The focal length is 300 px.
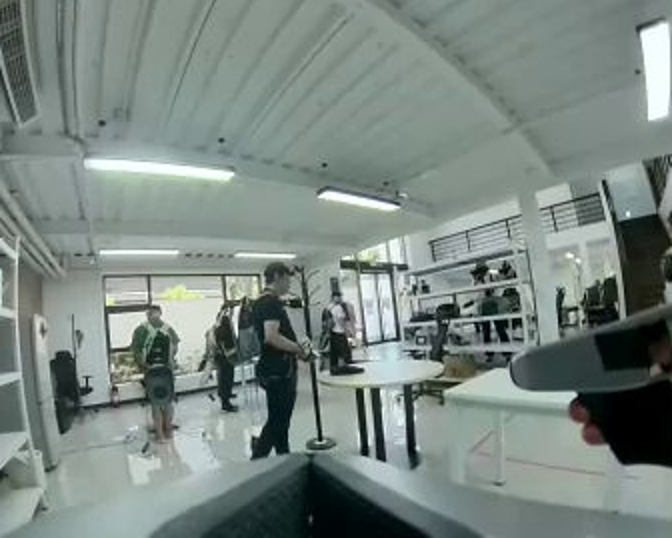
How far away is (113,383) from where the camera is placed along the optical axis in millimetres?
4411

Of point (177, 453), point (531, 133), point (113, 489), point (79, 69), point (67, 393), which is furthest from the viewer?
point (67, 393)

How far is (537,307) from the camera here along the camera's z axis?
12.145 feet

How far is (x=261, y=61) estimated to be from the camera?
73.54 inches

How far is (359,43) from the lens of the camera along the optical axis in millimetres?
1842

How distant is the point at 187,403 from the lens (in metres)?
4.539

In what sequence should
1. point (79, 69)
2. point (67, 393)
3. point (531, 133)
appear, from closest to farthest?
point (79, 69)
point (531, 133)
point (67, 393)

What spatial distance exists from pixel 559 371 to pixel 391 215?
16.918 feet

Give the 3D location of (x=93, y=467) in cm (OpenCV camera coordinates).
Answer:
(-227.3, 179.5, 194.9)

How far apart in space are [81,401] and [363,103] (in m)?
5.641

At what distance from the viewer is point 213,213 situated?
13.492 feet

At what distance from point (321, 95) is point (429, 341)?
3685mm

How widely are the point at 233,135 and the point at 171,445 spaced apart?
10.435 feet

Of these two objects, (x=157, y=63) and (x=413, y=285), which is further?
(x=413, y=285)

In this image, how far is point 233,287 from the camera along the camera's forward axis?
5513mm

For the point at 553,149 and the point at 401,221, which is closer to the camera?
the point at 553,149

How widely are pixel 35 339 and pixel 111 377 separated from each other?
306.8cm

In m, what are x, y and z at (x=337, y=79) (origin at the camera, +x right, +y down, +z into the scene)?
(0.024, -1.428, 2.141)

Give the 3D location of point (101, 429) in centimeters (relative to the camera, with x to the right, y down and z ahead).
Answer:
(-320.8, 210.6, 307.8)

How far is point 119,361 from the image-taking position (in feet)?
15.032

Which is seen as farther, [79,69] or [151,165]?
[151,165]

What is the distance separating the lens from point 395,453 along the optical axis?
7.216 feet

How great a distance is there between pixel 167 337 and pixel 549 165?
4.983 m
